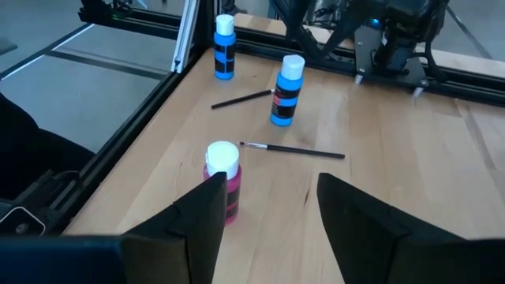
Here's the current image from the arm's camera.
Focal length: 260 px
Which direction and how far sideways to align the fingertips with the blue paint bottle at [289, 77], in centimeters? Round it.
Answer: Looks like 4 centimeters to the right.
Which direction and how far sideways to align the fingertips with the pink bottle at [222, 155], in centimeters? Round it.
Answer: Looks like 3 centimeters to the left.
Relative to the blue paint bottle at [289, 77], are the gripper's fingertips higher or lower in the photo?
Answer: The gripper's fingertips are lower in the photo.
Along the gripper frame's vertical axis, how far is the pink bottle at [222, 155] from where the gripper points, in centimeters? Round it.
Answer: Move 3 centimeters down.
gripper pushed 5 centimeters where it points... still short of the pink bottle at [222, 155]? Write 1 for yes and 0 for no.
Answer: 1
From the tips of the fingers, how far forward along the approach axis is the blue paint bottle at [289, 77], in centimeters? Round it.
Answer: Something like 23 centimeters.
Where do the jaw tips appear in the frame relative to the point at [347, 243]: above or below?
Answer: The jaw tips appear above the point at [347, 243] in the frame.
